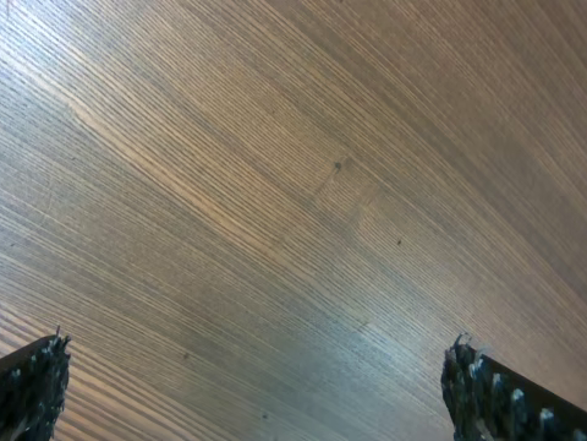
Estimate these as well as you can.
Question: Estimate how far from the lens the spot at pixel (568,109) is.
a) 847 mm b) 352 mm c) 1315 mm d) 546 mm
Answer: b

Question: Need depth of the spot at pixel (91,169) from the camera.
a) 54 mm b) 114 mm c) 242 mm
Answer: c

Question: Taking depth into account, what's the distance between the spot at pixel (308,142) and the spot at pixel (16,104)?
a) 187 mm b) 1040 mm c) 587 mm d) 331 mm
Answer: a

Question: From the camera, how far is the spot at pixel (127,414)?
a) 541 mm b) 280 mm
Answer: b

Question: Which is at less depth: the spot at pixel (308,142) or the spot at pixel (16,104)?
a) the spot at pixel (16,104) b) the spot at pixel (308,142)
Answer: a

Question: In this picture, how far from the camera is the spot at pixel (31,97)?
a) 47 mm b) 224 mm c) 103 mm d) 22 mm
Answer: b

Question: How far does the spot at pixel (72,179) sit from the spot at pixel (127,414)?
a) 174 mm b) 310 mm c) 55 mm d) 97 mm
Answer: a

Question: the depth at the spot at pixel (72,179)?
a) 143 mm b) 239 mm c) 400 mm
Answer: b

